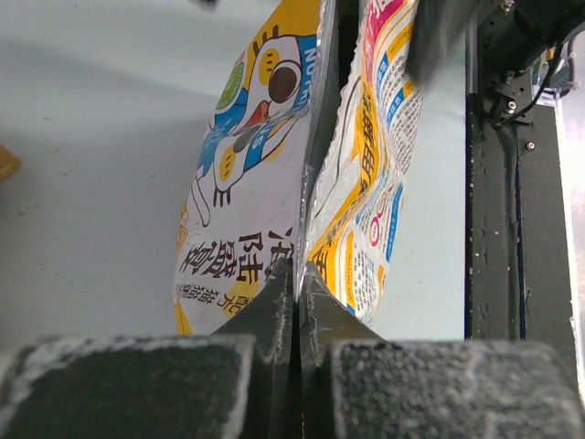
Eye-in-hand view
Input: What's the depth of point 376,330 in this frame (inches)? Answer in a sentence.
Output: The camera is separated from point 376,330 by 15.4 inches.
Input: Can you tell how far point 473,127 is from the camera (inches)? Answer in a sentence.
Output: In camera coordinates, point 473,127 has a depth of 19.0 inches.
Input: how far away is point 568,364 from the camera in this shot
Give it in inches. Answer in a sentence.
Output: Measured from the camera, point 568,364 is 15.7 inches away.
